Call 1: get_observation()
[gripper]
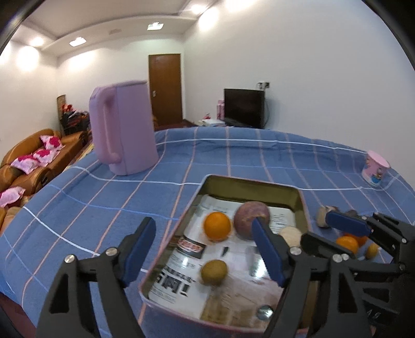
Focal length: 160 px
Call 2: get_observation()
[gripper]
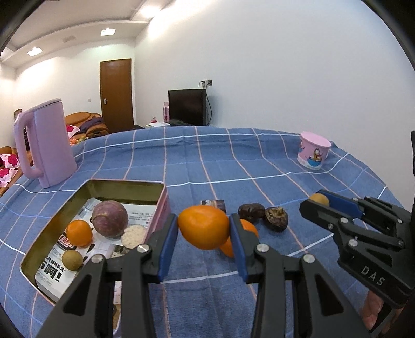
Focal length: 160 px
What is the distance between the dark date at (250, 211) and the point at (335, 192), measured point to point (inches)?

About 10.3 inches, straight-line.

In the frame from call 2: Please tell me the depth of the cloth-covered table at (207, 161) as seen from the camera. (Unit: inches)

That's 15.1 inches.

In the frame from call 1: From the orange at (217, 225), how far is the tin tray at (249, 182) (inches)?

approx 3.6 inches

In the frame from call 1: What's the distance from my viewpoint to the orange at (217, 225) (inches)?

About 6.8 inches.

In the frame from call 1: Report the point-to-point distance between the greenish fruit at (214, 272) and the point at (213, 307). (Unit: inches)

Roughly 1.5 inches.

